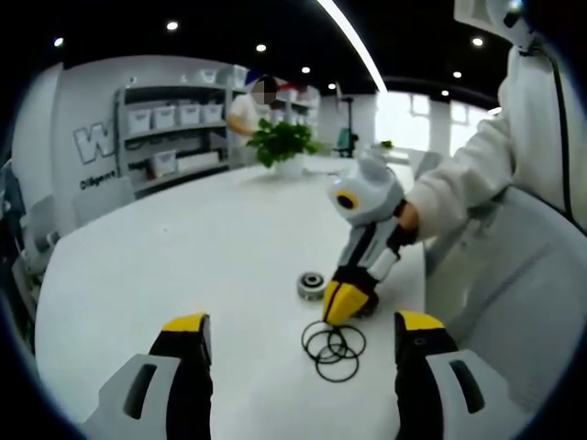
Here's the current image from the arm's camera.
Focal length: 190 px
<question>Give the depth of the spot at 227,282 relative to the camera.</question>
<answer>0.275 m.</answer>
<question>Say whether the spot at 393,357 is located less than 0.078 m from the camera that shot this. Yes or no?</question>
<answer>No.</answer>
